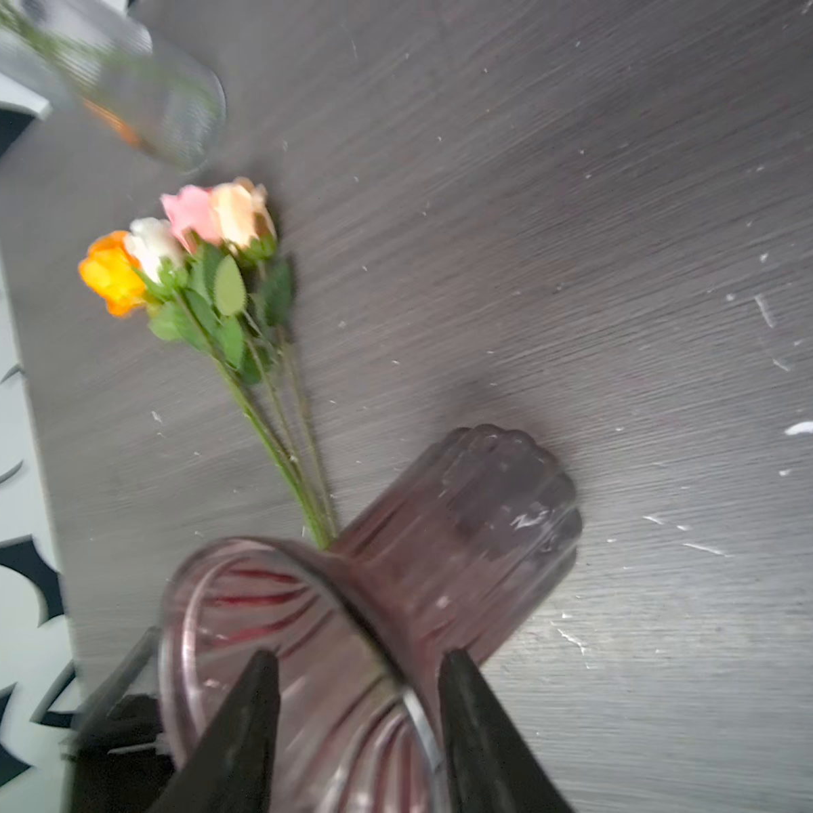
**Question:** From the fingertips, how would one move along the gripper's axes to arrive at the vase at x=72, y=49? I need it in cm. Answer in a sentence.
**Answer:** To land the fingertips on the vase at x=72, y=49, translate the gripper 19.6cm to the left, 15.7cm up and 32.5cm forward.

